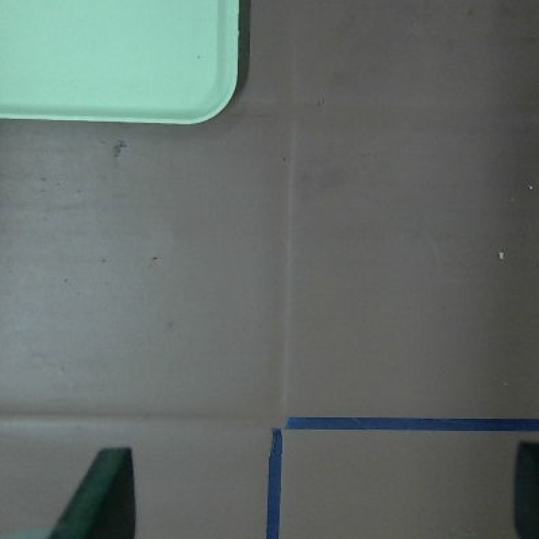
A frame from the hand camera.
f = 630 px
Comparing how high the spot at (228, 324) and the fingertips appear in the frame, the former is higher.
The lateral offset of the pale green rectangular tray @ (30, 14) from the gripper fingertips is 176 mm to the left.
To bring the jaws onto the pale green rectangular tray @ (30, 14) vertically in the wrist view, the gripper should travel 177 mm up.
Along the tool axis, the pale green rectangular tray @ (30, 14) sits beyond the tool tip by 272 mm.
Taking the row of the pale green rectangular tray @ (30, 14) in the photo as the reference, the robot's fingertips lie below it.
